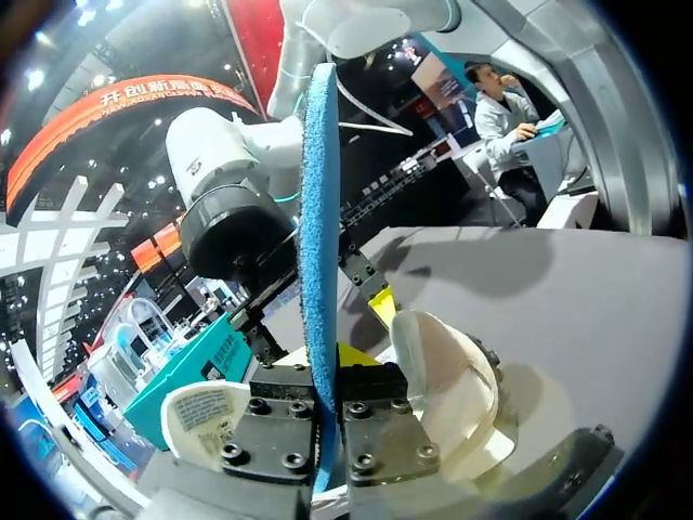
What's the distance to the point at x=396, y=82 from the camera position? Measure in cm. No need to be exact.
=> 346 centimetres
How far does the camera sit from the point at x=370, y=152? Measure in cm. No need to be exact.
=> 231 centimetres
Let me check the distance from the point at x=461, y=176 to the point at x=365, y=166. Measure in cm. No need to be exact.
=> 121 centimetres
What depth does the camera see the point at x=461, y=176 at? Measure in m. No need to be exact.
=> 2.37 metres
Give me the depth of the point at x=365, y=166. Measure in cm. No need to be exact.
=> 232 centimetres
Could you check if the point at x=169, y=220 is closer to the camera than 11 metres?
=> yes
